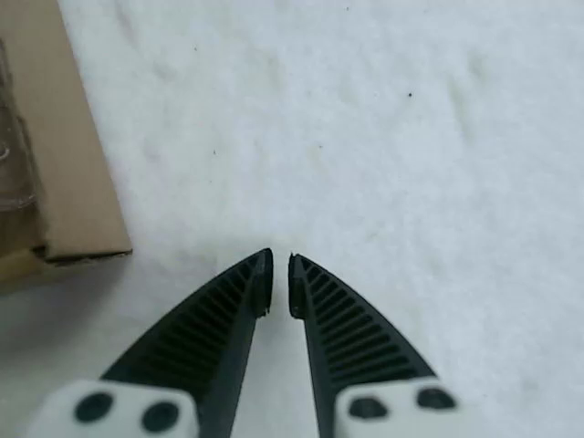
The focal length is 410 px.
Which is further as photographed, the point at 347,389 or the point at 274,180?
the point at 274,180

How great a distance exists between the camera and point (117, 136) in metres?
0.169

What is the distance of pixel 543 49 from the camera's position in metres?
0.181

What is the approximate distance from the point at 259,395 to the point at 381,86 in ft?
0.442

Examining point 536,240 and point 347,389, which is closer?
point 347,389

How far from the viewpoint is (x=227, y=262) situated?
165 millimetres

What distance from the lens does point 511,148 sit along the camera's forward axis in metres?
0.177

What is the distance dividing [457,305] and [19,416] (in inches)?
7.01

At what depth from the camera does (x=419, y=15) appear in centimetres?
18.1

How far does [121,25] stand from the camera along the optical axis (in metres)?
0.175

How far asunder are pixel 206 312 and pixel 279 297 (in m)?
0.058

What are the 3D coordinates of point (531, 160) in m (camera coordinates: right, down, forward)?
(0.099, -0.025, 0.176)

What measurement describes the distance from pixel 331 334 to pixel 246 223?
77 millimetres

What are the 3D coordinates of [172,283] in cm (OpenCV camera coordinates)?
(-5.0, 2.5, 16.4)

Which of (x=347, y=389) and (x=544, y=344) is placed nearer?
(x=347, y=389)

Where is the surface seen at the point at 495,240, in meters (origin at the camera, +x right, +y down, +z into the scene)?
(0.081, 0.009, 0.172)

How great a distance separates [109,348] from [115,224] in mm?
48

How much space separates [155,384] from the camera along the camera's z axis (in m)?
0.085

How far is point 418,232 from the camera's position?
0.563 feet

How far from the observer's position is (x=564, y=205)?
17.5 cm

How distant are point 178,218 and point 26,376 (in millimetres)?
85
